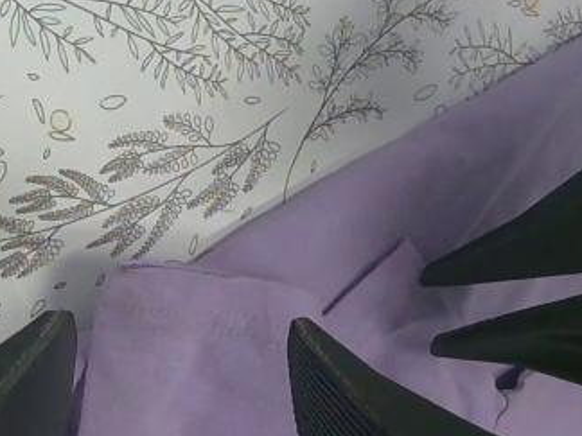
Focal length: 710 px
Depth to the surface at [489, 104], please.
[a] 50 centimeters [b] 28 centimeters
[b] 28 centimeters
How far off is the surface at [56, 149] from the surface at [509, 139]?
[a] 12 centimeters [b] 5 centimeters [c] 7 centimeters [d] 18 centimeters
[d] 18 centimeters
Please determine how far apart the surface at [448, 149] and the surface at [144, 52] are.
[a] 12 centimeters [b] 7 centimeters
[a] 12 centimeters
